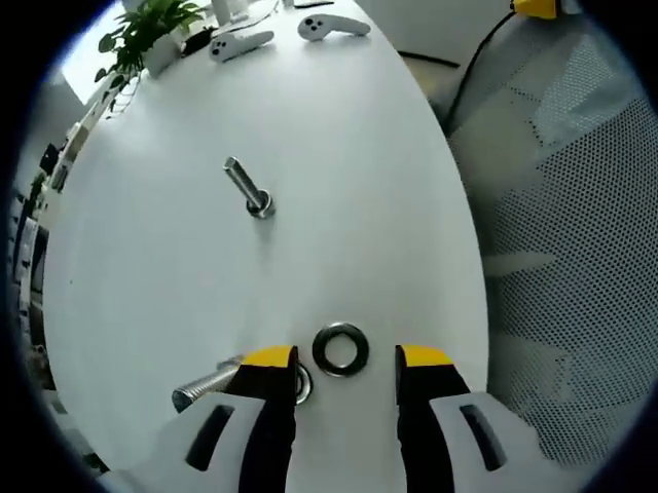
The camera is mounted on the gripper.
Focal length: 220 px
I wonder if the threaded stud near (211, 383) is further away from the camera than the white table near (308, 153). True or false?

False

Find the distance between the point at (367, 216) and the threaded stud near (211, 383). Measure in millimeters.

148 millimeters

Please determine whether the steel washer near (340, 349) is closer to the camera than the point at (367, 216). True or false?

True

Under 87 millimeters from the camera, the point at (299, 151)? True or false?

False

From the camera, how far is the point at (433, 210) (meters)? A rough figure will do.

0.16 meters

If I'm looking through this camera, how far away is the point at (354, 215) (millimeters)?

156 millimeters

